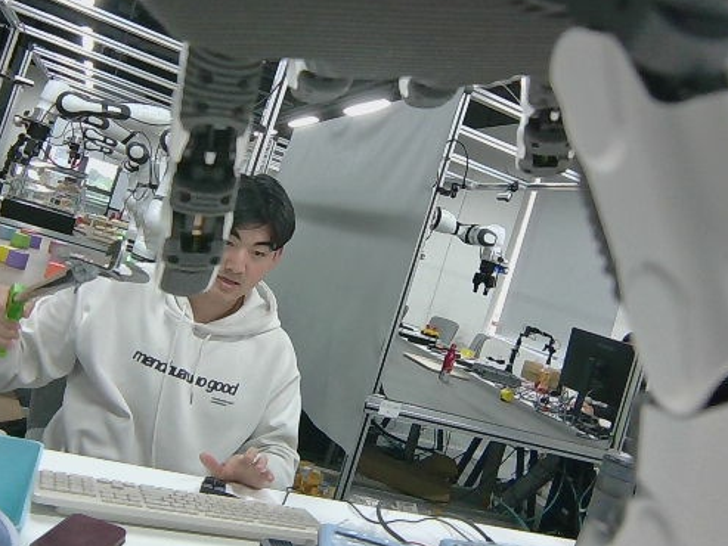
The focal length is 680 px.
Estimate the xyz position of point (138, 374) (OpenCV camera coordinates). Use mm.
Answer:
(-446, 199, 1361)

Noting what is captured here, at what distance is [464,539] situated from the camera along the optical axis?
1.280 metres

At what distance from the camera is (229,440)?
1406 mm

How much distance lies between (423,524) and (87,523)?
776 millimetres

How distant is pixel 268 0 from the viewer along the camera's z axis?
87 mm

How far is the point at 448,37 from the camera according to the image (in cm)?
9.4

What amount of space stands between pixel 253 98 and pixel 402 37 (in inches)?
2.83

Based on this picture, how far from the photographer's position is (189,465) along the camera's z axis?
4.488ft

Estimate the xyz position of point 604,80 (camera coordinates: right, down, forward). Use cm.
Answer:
(2.7, -2.2, 7.5)

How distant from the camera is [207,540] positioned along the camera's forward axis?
3.265 feet

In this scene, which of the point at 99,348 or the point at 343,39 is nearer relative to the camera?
the point at 343,39

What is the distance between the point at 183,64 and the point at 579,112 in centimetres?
10.0

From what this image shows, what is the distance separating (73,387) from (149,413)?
0.163m

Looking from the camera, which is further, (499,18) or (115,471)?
(115,471)

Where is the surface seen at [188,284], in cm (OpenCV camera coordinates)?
(-5.2, 0.3, 20.4)

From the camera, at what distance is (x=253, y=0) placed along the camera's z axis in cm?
8.7

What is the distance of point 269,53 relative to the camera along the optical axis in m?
0.099

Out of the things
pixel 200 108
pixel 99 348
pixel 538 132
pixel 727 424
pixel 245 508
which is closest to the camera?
pixel 727 424

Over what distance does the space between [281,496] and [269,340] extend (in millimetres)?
370

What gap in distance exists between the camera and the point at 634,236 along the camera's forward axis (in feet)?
0.252

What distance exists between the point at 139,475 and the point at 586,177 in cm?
116.9

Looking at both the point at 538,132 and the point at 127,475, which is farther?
the point at 127,475

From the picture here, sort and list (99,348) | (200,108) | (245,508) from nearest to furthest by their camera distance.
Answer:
(200,108), (245,508), (99,348)
